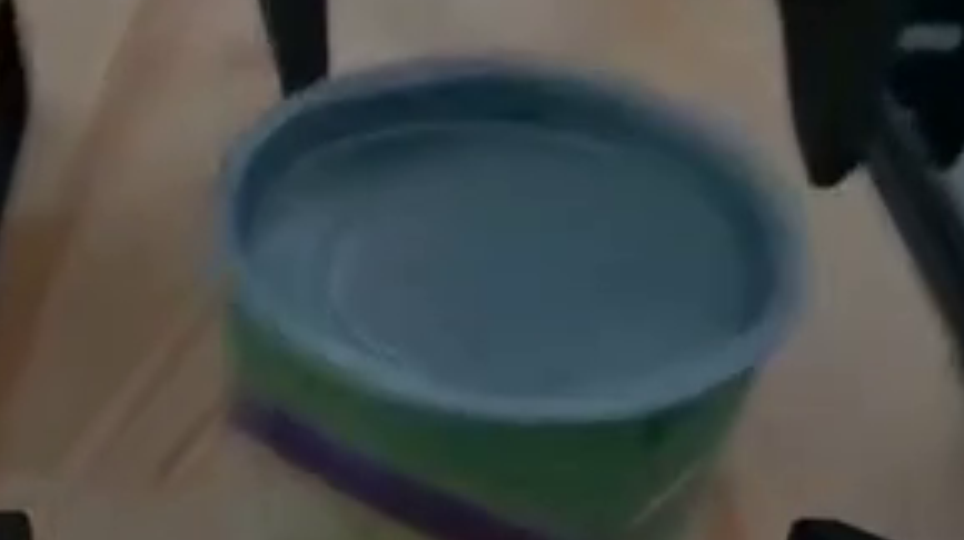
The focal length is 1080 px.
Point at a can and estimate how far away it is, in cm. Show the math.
Pixel: (515, 245)
Endpoints: (241, 442), (728, 424)
Span in the image = sqrt((728 - 241)^2 + (442 - 424)^2) = 487 px
Actual span ≈ 5.3 cm
Depth = focal length * actual span / span in the image = 1080 * 5.3 / 487 = 11.8 cm
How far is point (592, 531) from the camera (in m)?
0.11
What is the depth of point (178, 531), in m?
0.19
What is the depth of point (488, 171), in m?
0.14
